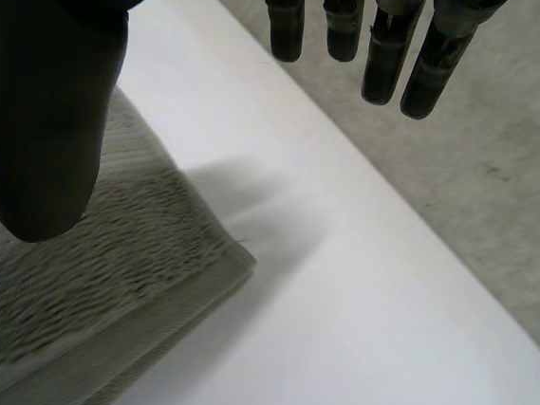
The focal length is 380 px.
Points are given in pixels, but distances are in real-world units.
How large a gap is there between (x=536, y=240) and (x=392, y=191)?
0.181m

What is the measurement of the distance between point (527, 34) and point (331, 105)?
0.790 feet

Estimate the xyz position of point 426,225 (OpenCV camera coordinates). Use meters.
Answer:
(0.213, 0.031, 0.507)

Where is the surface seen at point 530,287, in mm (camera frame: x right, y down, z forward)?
(332, 109, 474)

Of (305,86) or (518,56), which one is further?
(305,86)

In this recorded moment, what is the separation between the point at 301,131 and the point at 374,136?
0.129 metres

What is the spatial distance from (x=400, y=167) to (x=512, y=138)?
0.438 feet

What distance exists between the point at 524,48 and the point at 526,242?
0.231 m

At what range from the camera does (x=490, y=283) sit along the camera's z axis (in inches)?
19.49

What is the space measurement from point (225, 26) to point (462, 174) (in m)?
0.376

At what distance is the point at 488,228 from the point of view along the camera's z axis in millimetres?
480

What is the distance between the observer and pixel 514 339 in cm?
45.0

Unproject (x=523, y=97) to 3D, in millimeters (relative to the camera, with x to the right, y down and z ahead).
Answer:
(294, -122, 426)

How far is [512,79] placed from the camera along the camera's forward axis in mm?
427

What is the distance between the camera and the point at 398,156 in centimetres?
51.0

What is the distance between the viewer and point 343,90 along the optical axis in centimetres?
52.3

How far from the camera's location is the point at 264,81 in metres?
0.475

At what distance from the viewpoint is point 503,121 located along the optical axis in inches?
17.39

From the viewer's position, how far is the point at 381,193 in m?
0.484
